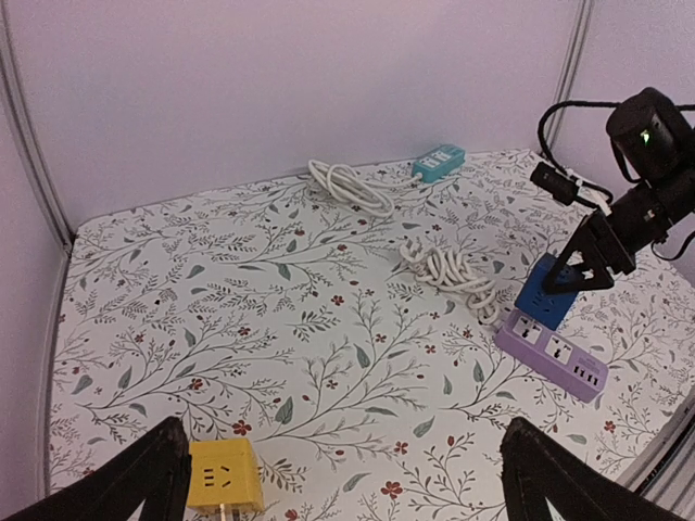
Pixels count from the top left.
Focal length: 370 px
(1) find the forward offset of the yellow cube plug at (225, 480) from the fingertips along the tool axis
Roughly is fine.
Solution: 9 centimeters
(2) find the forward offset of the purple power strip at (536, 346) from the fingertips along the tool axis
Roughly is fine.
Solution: 26 centimeters
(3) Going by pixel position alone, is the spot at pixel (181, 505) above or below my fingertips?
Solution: below
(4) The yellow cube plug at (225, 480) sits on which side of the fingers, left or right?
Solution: left
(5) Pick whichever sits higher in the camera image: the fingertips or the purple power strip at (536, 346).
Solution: the purple power strip at (536, 346)
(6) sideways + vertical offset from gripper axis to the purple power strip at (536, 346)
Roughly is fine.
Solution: right by 23 centimeters and down by 18 centimeters
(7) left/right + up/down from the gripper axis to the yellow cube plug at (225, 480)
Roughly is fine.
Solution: left by 10 centimeters and down by 19 centimeters
